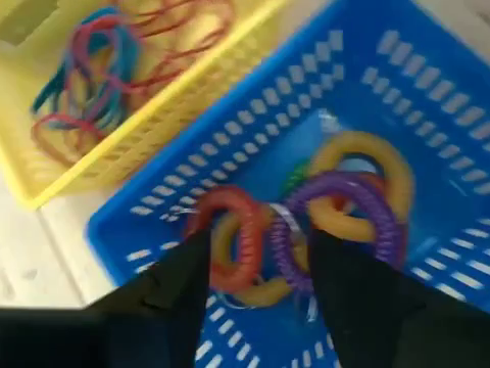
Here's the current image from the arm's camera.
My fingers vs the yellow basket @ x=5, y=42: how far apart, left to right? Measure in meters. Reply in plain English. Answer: The lateral move that lines the hand up with the yellow basket @ x=5, y=42 is 0.139 meters to the left.
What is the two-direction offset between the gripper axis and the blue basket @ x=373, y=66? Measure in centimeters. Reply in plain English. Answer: To center the blue basket @ x=373, y=66 on the tool axis, the gripper moves 5.3 centimeters to the right and 5.4 centimeters up.
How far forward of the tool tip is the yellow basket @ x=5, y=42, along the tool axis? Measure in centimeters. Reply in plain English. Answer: The gripper's remaining advance to be level with the yellow basket @ x=5, y=42 is 10.8 centimeters.
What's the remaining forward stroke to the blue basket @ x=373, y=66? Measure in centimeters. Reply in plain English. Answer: Moving straight along its axis, the tool tip reaches the level of the blue basket @ x=373, y=66 after 6.2 centimeters.
